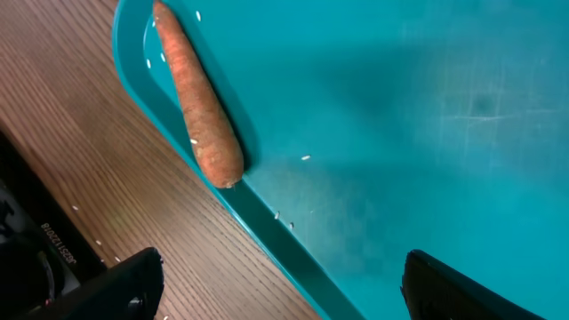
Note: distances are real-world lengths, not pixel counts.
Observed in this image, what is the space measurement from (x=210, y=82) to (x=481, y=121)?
0.532ft

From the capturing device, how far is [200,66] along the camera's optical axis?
0.614 feet

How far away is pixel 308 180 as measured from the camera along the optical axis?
0.185m

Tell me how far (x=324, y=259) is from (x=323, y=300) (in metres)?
0.026

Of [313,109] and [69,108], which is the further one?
[69,108]

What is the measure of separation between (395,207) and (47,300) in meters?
0.306

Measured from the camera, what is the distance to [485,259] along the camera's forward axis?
0.520 feet

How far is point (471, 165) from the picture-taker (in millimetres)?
153

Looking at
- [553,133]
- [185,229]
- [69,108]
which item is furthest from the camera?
[69,108]

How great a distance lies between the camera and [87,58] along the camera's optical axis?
0.233m

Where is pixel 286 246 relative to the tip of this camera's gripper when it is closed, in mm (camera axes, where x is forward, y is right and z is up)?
(97, 3, -24)

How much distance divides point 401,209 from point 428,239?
2.3cm

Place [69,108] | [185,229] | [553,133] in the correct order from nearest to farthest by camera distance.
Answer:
[553,133] < [185,229] < [69,108]

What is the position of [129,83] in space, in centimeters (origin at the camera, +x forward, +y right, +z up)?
(20.1, -10.7, 5.3)

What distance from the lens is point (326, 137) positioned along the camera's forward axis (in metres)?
0.176

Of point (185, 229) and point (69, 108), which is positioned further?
point (69, 108)

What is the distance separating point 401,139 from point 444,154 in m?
0.024

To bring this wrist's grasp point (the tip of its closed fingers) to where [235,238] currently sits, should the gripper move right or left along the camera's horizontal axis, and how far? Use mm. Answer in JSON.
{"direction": "left", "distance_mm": 35}

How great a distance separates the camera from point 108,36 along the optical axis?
0.729ft

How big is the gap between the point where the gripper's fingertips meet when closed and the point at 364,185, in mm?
95

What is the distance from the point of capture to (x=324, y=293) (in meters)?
0.188

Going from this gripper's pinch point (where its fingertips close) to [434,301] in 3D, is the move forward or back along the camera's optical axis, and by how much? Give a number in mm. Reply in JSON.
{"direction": "back", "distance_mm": 18}

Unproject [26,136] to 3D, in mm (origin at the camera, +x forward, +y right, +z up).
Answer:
(276, -247, 21)

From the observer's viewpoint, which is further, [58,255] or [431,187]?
[58,255]

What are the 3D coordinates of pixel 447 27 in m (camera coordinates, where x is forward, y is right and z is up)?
(0.145, 0.084, 0.067)

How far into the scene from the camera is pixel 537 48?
13.5cm

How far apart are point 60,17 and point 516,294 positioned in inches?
14.70
